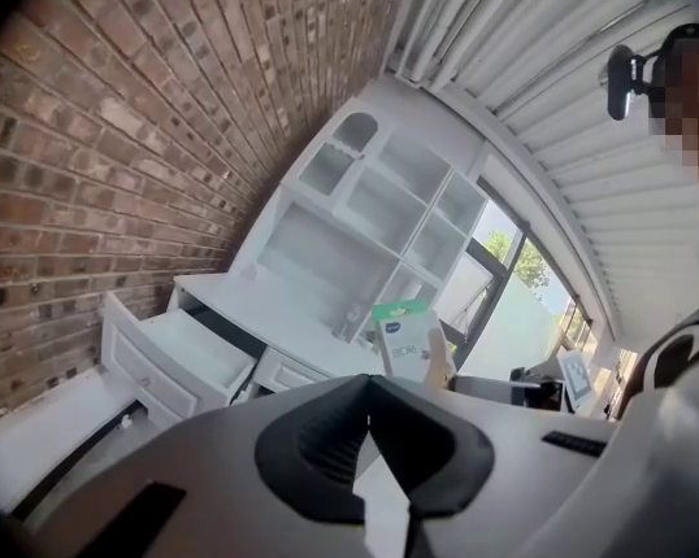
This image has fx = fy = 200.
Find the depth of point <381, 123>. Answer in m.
Approx. 0.892 meters
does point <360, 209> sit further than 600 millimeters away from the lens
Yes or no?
Yes
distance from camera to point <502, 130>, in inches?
Approx. 46.7 inches
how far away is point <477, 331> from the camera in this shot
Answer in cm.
Approx. 168.9 centimeters
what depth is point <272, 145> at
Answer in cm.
Approx. 81.4 centimeters
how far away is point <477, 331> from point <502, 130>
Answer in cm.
Approx. 191.7 centimeters
